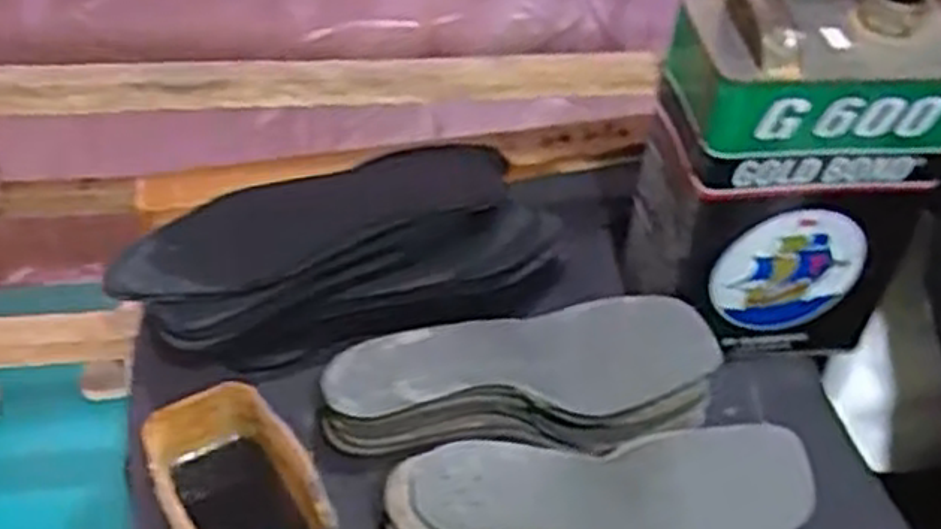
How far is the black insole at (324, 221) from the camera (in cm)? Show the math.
Edge pixels: (104, 279), (504, 166)
Physical size ≈ 27.0 cm
Size in the image = √((504 − 104)² + (279 − 166)²) = 416 px
Focal length ≈ 1020 px
Depth = focal length × physical size ÷ size in the image = 1020 × 27.0 ÷ 416 = 66.2 cm
